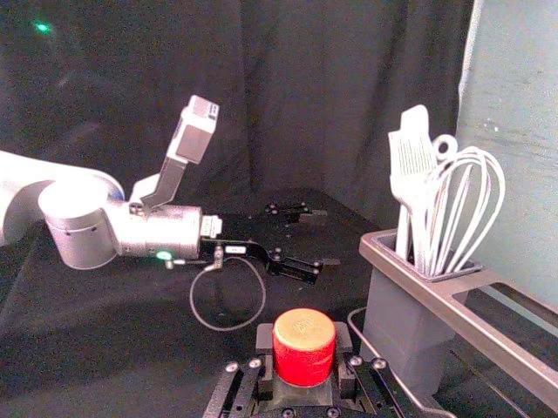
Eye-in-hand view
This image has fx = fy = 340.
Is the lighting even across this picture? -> No, the background on the left is very dark, while the pale wall and the robot arm look bright.
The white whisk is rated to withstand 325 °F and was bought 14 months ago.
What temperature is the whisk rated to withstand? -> The whisk is rated to withstand 325 °F.
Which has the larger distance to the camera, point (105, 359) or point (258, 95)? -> point (258, 95)
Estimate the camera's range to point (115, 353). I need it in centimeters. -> 36.4
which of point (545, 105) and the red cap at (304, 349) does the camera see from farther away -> point (545, 105)
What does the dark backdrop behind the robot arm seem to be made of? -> Black fabric
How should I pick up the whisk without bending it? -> Lift it by its handle rather than squeezing the thin wire loops.
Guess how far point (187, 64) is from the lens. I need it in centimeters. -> 69.7
